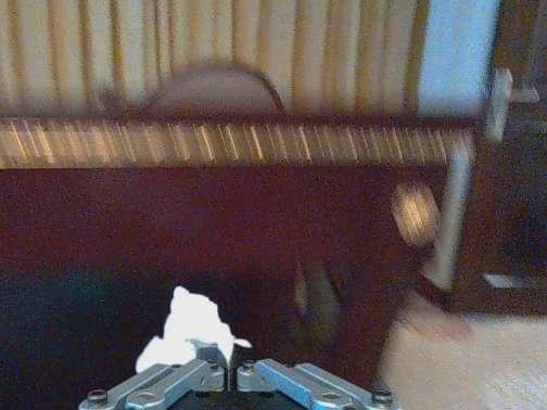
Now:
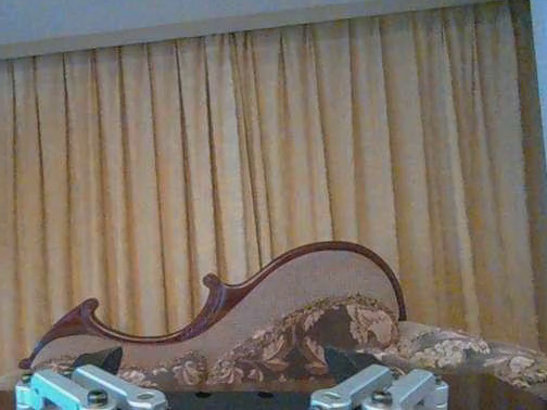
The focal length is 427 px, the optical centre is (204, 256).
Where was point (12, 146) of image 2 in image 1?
out of view
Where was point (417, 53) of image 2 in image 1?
out of view
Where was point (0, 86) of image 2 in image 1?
out of view
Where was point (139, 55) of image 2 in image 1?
out of view
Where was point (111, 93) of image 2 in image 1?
out of view
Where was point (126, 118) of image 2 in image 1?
out of view
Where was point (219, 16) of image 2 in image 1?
out of view
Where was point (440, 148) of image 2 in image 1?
out of view
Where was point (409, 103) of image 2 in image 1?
out of view
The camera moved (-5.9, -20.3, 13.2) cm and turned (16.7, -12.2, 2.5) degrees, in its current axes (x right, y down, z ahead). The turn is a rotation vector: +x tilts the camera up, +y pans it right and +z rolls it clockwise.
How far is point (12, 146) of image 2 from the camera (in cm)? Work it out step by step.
In image 1: out of view, so can't triangulate
Depth by eye ≈ 255.4 cm
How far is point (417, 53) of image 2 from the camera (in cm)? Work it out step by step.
In image 1: out of view, so can't triangulate
Depth by eye ≈ 237.5 cm
